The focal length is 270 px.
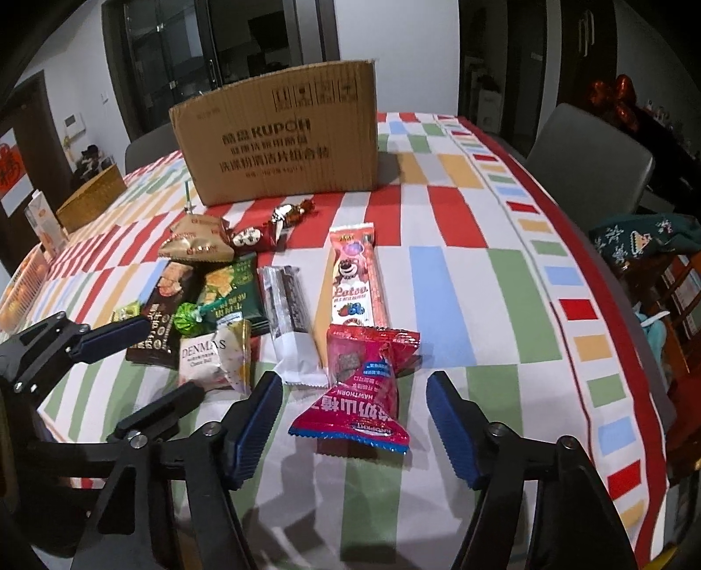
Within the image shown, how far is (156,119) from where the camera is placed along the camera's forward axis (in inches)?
47.38

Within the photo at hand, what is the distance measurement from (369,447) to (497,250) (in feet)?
0.637

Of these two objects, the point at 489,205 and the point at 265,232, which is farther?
the point at 489,205

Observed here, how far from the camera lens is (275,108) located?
0.210m

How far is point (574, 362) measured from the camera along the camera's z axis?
143 mm

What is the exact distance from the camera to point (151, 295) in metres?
0.200

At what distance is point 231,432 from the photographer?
7.3cm

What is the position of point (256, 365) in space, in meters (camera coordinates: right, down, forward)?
(-0.065, 0.042, 0.167)

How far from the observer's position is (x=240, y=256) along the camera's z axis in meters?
0.228

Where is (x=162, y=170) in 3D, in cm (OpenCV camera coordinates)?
(-51.8, -35.5, 52.9)

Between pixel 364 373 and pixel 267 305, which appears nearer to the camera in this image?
pixel 364 373

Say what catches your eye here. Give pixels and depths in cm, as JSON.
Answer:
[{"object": "desk", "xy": [460, 281], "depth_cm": 19.8}, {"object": "red hawthorn pack", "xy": [364, 390], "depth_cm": 12.0}]

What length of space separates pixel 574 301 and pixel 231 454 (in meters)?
0.253

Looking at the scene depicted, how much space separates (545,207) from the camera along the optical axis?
0.262 m

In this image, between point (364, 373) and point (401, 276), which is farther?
point (401, 276)

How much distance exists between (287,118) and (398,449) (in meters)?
0.286

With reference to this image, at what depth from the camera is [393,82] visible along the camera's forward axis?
3.349 ft

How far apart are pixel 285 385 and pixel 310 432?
0.162 ft
